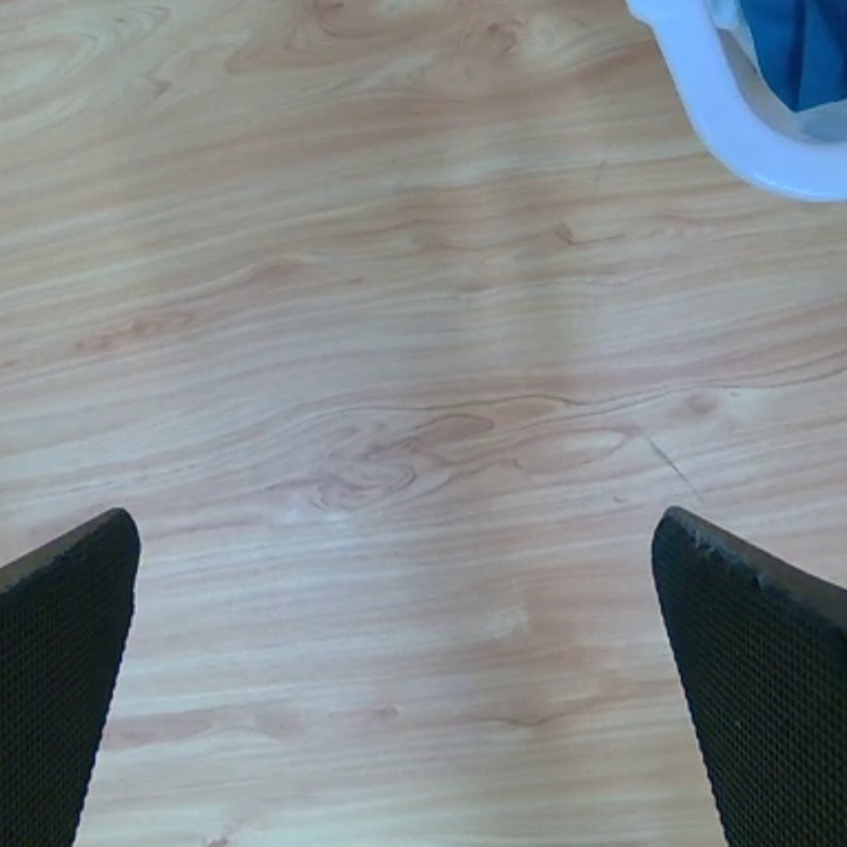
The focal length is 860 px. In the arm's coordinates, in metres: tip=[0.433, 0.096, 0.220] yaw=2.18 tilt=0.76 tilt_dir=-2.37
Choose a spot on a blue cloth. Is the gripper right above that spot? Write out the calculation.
Blue cloth: pixel (808, 23)
Spot straight below the gripper: (477, 412)
Offset right in the picture: about 0.102 m
Offset up in the picture: about 0.124 m
Picture right, in the arm's axes = (cos(yaw), sin(yaw)) = (cos(2.18), sin(2.18)) = (-0.572, 0.820)
Picture up, in the arm's axes = (-sin(yaw), cos(yaw)) = (-0.820, -0.572)
Move = offset right * picture right + offset up * picture up = 0.102 * (-0.572, 0.820) + 0.124 * (-0.820, -0.572) = (-0.160, 0.013) m
Target = tip + move = (0.433, 0.096) + (-0.160, 0.013) = (0.273, 0.109) m
Distance to move = sqrt((-0.160)^2 + 0.013^2) = 0.161 m
Lined up (within 0.02 m)? 0.161 >= 0.02, so no
